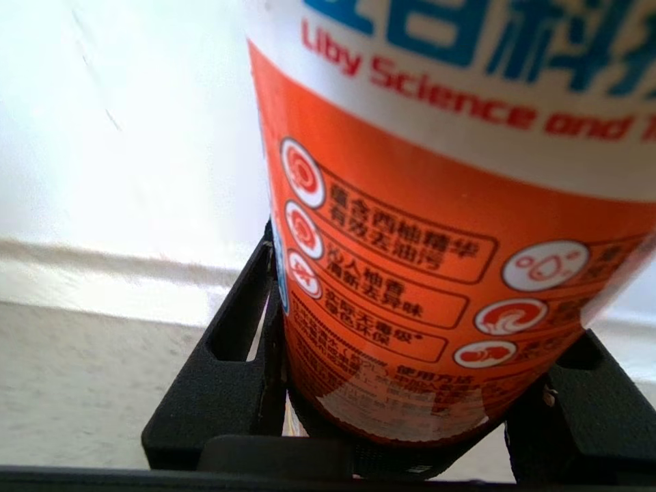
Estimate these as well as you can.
pixel (180, 288) distance to camera: 0.237 m
depth at pixel (587, 389): 0.082 m
the bottle at (454, 206) z-depth: 0.049 m
pixel (322, 361) depth (from camera): 0.081 m
